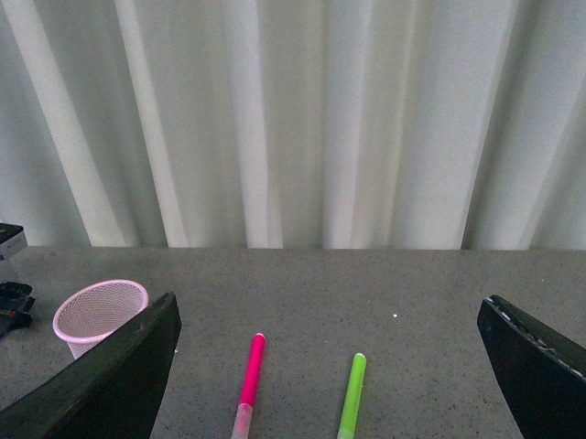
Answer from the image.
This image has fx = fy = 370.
<question>I need to line up with the green pen at 359,360. How far sideways? Answer in centimeters.</question>
<answer>6.8 cm to the right</answer>
<question>I need to line up with the pink pen at 253,370. How far sideways? Answer in centimeters.</question>
<answer>5.3 cm to the left</answer>
<question>Ignoring left-right and up-down, how far ahead of the fingers along the tool axis is the pink pen at 253,370? Answer in centimeters.</question>
<answer>around 19.5 cm</answer>
<question>How far is it, along the gripper's heading, from the fingertips to the green pen at 359,360? Answer in centimeters.</question>
<answer>around 20.9 cm</answer>
